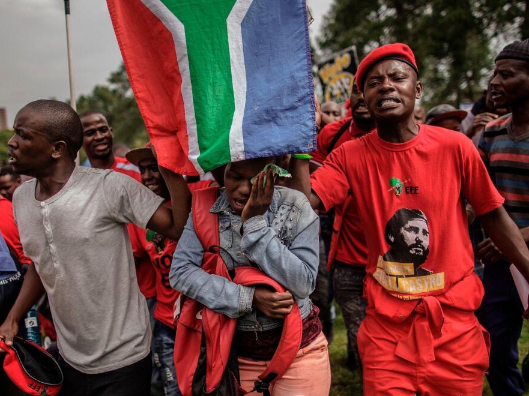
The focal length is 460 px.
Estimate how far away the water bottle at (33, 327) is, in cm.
333.6
